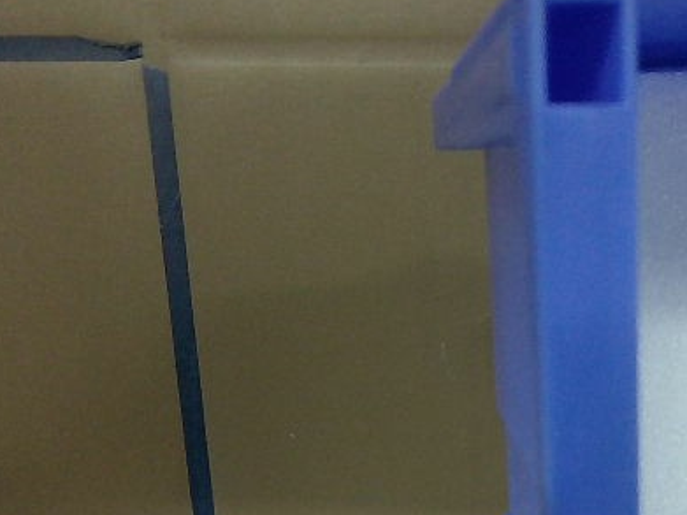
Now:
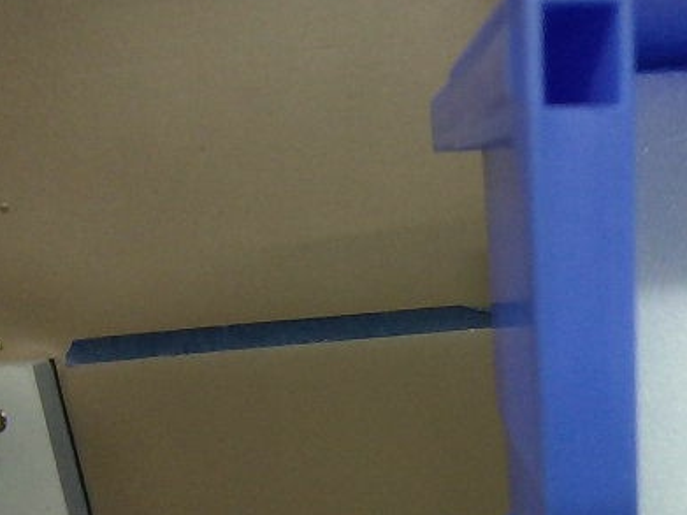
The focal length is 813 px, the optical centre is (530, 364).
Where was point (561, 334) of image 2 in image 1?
moved
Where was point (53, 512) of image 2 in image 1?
out of view
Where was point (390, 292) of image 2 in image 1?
[15, 17]
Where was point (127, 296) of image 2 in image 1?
out of view
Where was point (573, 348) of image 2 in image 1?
moved
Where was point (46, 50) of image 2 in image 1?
out of view
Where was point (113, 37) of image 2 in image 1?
out of view
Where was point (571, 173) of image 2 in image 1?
moved
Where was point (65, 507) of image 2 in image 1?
out of view
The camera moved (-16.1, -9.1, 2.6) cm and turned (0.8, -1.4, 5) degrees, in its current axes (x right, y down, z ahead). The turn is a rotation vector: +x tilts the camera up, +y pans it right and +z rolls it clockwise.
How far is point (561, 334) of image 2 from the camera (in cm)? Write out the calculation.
In image 1: it moved, so can't triangulate
Estimated depth ≈ 9.5 cm
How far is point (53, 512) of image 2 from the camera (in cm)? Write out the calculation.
In image 1: out of view, so can't triangulate
Estimated depth ≈ 31.0 cm
